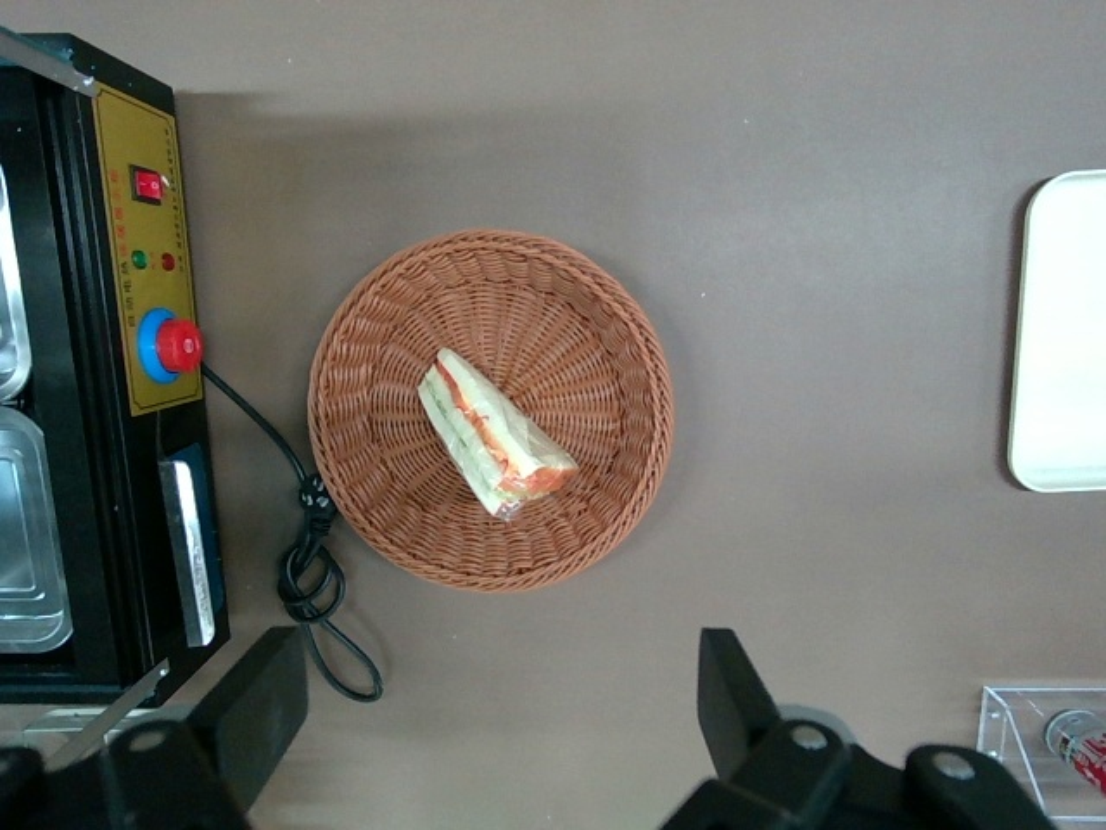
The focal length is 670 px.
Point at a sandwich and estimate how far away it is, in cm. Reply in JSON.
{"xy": [495, 436], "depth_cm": 48.7}
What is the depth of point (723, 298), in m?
0.565
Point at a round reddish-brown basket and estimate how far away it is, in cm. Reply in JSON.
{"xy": [382, 502], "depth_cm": 57.3}
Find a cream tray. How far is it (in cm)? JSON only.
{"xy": [1063, 327], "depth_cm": 55.7}
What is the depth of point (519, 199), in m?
0.556
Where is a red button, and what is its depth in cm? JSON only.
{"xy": [165, 346], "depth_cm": 50.2}
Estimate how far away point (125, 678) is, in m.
0.485
